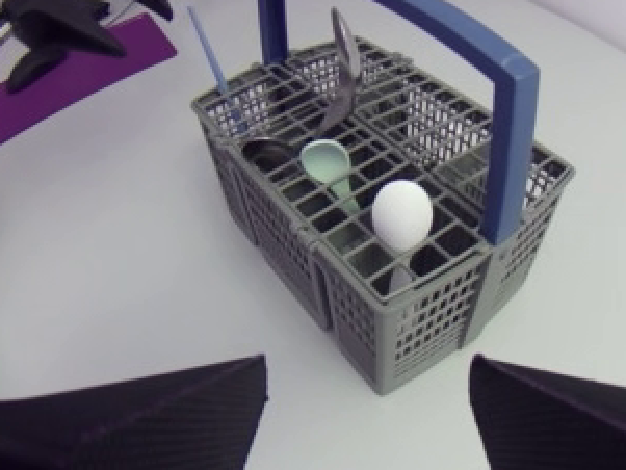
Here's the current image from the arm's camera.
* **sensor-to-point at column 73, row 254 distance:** 40.7 centimeters.
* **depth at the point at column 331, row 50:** 35.7 centimeters.
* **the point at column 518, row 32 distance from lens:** 60.0 centimeters.
